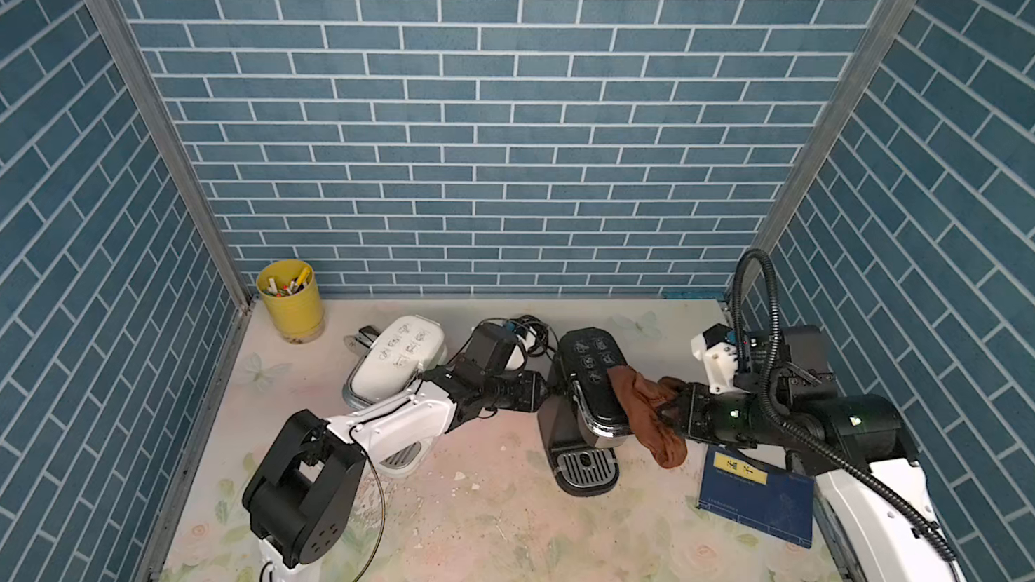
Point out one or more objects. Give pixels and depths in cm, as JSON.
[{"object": "yellow pen cup", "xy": [290, 292], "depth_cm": 103.9}]
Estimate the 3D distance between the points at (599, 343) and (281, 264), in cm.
67.0
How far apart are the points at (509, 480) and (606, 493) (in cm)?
17.5
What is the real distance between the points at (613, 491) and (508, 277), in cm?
54.4
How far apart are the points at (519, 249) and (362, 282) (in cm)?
38.7
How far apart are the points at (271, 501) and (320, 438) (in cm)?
7.4
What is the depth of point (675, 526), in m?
0.904
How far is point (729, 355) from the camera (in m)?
0.637
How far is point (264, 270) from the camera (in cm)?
106.7
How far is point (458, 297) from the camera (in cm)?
129.0
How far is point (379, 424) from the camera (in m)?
0.561
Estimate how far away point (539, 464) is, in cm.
95.8
